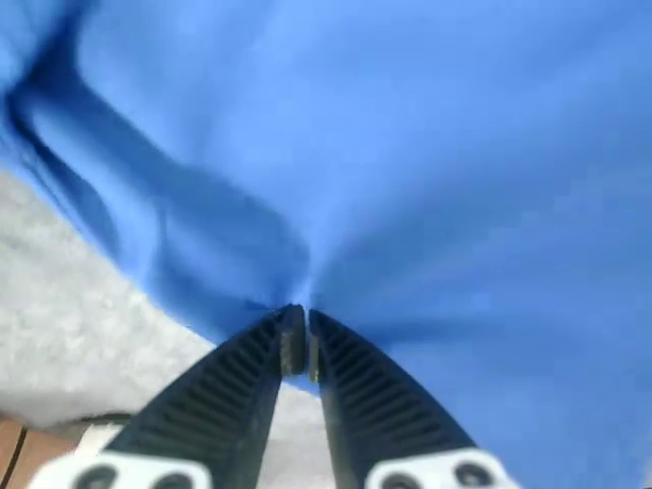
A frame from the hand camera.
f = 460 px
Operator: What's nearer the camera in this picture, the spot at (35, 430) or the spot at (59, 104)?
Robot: The closer one is the spot at (59, 104).
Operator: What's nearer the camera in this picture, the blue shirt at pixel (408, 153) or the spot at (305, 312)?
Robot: The closer one is the blue shirt at pixel (408, 153).
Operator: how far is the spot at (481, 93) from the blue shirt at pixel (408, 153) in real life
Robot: I'd say 21 millimeters.
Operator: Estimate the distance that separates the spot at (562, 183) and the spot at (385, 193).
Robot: That's roughly 44 millimeters.
